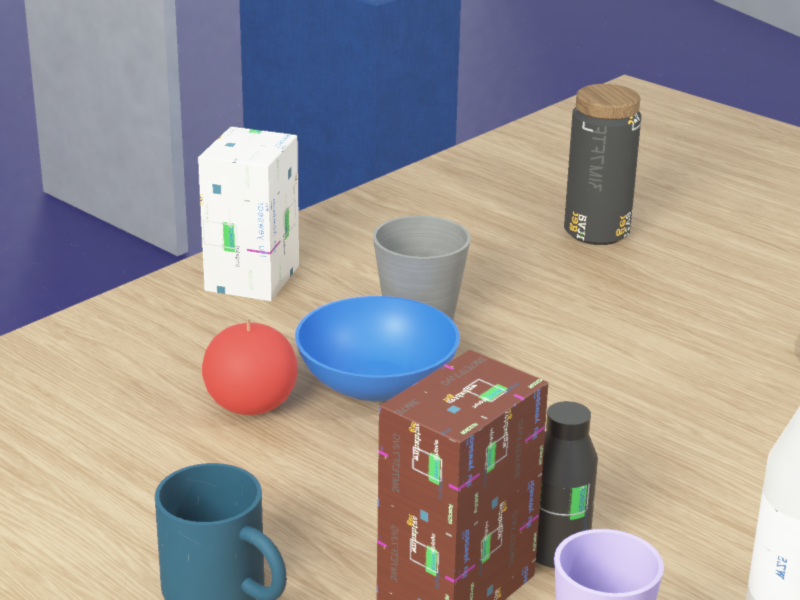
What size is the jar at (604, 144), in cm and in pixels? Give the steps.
True size ≈ 15.8 cm
Endpoints: (596, 244), (609, 84)
Size in the image = √((609 − 596)² + (244 − 84)²) = 161 px
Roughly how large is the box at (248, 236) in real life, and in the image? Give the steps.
True size ≈ 15.5 cm
Endpoints: (247, 129), (250, 297)
Size in the image = √((250 − 247)² + (297 − 129)²) = 168 px
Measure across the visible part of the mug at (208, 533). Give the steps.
True size ≈ 7.2 cm
Endpoints: (157, 537), (262, 529)
Size in the image = √((262 − 157)² + (537 − 529)²) = 105 px
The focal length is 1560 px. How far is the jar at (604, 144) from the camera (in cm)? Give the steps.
Depth = focal length × true size / size in the image = 1560 × 15.8 / 161 = 153.1 cm
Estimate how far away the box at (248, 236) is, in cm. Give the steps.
Depth = focal length × true size / size in the image = 1560 × 15.5 / 168 = 143.9 cm
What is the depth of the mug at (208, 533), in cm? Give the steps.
Depth = focal length × true size / size in the image = 1560 × 7.2 / 105 = 107.0 cm
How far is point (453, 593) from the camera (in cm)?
101.0
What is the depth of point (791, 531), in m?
0.971
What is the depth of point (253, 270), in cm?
143.5
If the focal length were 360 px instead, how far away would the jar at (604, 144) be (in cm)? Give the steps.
Depth = focal length × true size / size in the image = 360 × 15.8 / 161 = 35.3 cm
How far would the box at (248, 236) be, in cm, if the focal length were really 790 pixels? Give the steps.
Depth = focal length × true size / size in the image = 790 × 15.5 / 168 = 72.9 cm
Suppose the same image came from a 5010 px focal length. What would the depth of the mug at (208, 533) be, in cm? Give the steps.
Depth = focal length × true size / size in the image = 5010 × 7.2 / 105 = 343.5 cm
